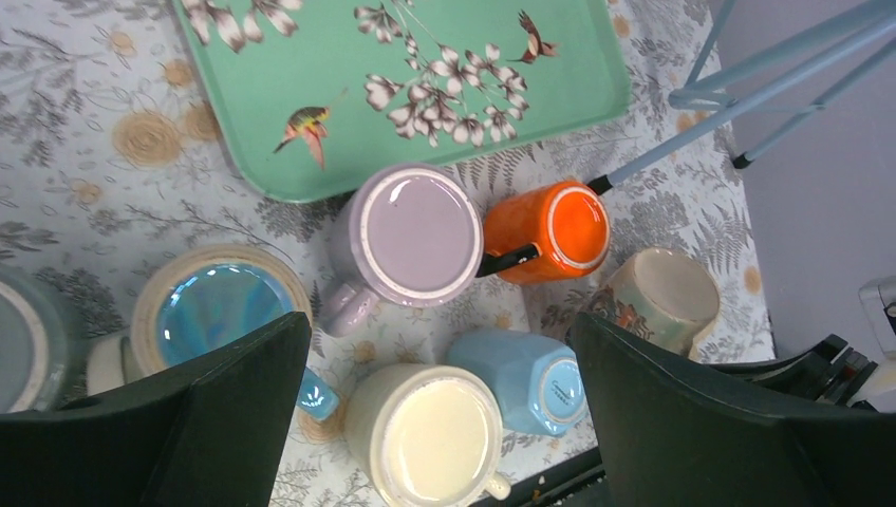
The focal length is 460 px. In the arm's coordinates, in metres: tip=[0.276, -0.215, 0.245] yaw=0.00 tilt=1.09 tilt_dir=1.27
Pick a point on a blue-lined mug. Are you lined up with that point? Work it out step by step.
Blue-lined mug: at (217, 306)
Going straight down, the gripper lands at: (300, 317)
Gap right in the picture ≈ -0.062 m
Gap up in the picture ≈ 0.004 m
Picture right, in the arm's axes = (cos(yaw), sin(yaw)) = (cos(0.00), sin(0.00)) = (1.000, 0.000)
Picture up, in the arm's axes = (-sin(yaw), cos(yaw)) = (0.000, 1.000)
Move = gap right × picture right + gap up × picture up = -0.062 × (1.000, 0.000) + 0.004 × (0.000, 1.000) = (-0.062, 0.004) m
Target = tip + move = (0.276, -0.215) + (-0.062, 0.004) = (0.214, -0.211) m
Distance to move = √((-0.062)² + 0.004²) = 0.062 m
Lined up (within 0.02 m)? 0.062 ≥ 0.02, so no
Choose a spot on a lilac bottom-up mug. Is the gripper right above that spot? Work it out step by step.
Lilac bottom-up mug: at (407, 232)
Going straight down, the gripper lands at: (300, 317)
Gap right in the picture ≈ 0.052 m
Gap up in the picture ≈ 0.057 m
Picture right, in the arm's axes = (cos(yaw), sin(yaw)) = (cos(0.00), sin(0.00)) = (1.000, 0.000)
Picture up, in the arm's axes = (-sin(yaw), cos(yaw)) = (0.000, 1.000)
Move = gap right × picture right + gap up × picture up = 0.052 × (1.000, 0.000) + 0.057 × (0.000, 1.000) = (0.052, 0.057) m
Target = tip + move = (0.276, -0.215) + (0.052, 0.057) = (0.328, -0.158) m
Distance to move = √(0.052² + 0.057²) = 0.077 m
Lined up (within 0.02 m)? 0.077 ≥ 0.02, so no
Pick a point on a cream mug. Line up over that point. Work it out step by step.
Cream mug: at (428, 438)
Going straight down, the gripper lands at: (300, 317)
Gap right in the picture ≈ 0.070 m
Gap up in the picture ≈ -0.080 m
Picture right, in the arm's axes = (cos(yaw), sin(yaw)) = (cos(0.00), sin(0.00)) = (1.000, 0.000)
Picture up, in the arm's axes = (-sin(yaw), cos(yaw)) = (0.000, 1.000)
Move = gap right × picture right + gap up × picture up = 0.070 × (1.000, 0.000) + (-0.080) × (0.000, 1.000) = (0.070, -0.080) m
Target = tip + move = (0.276, -0.215) + (0.070, -0.080) = (0.346, -0.295) m
Distance to move = √(0.070² + (-0.080)²) = 0.106 m
Lined up already (within 0.02 m)? 0.106 ≥ 0.02, so no
